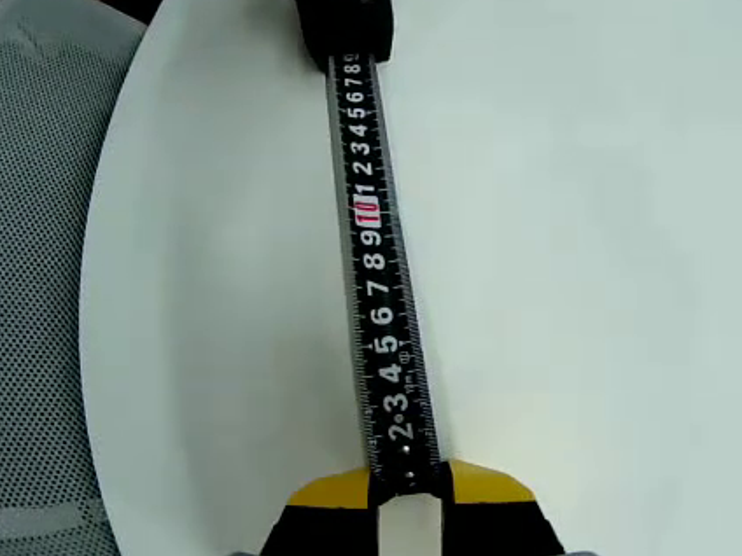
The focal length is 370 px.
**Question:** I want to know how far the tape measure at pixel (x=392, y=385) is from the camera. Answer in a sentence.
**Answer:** That's 4.7 inches.

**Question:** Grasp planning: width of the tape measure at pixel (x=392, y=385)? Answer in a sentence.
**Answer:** I'd estimate 0.9 inches.

